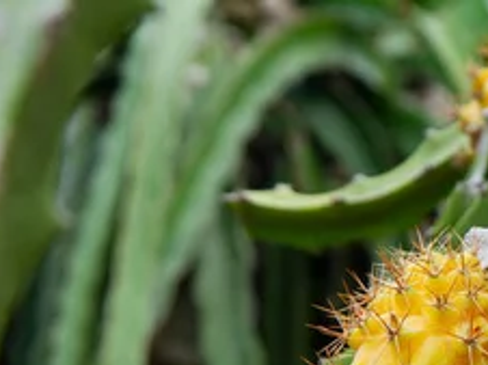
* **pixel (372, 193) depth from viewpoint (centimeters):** 91.3
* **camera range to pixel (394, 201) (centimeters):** 91.9
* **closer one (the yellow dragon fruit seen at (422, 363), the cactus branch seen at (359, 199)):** yellow dragon fruit
